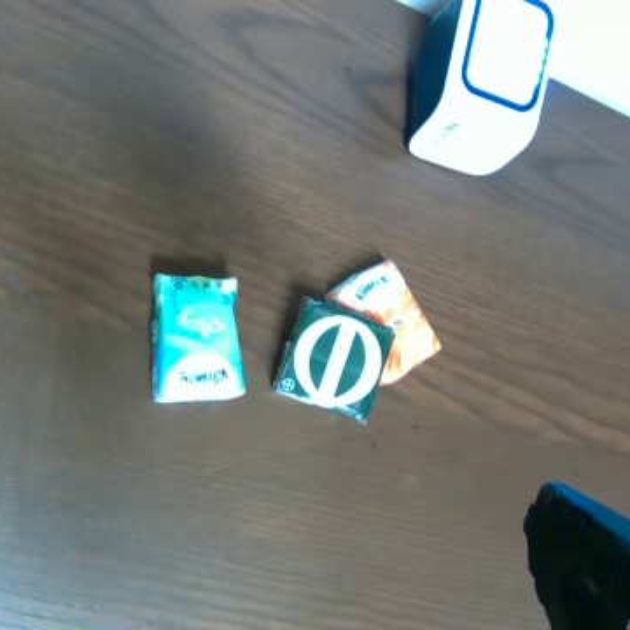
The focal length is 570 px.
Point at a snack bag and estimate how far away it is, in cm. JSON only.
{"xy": [373, 294], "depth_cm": 38.9}
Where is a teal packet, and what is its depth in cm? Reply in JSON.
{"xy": [198, 359], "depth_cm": 33.0}
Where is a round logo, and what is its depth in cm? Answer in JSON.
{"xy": [354, 331], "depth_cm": 36.0}
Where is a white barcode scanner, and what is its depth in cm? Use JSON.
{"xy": [478, 72], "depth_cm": 41.5}
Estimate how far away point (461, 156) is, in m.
0.460
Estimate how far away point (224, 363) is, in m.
0.334
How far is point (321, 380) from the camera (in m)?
0.357
